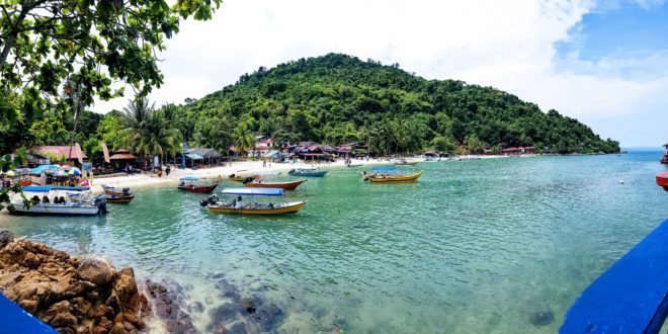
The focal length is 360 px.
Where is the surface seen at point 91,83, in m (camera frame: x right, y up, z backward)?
(-3.29, 1.13, -4.92)

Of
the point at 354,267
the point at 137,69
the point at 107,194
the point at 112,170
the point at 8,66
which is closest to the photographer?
the point at 137,69

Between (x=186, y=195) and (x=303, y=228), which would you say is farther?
(x=186, y=195)

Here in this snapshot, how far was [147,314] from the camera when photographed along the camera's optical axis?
35.9ft

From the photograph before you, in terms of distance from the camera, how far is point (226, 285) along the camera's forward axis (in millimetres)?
13359

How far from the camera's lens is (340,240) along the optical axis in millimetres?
19531

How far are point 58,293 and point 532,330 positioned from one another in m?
13.0

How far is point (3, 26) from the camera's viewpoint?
4.51 metres

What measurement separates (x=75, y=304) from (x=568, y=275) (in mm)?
16678

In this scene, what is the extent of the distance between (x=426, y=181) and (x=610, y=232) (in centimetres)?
2860

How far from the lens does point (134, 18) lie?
4418mm

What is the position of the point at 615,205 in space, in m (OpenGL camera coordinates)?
(22.43, -3.10, -28.81)

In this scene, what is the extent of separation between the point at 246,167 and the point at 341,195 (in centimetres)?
3842

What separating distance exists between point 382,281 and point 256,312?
490cm

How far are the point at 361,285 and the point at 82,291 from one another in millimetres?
8681

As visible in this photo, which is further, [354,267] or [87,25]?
[354,267]

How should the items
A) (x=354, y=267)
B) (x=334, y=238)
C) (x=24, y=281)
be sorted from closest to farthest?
(x=24, y=281)
(x=354, y=267)
(x=334, y=238)

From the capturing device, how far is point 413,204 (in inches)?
1208

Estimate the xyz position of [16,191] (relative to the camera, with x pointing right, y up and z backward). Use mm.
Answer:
(-3556, -278, -4059)

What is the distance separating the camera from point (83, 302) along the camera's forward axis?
967 centimetres

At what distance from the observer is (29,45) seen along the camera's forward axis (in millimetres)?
4820

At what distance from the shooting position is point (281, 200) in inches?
1291

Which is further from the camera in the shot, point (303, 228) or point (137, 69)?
point (303, 228)
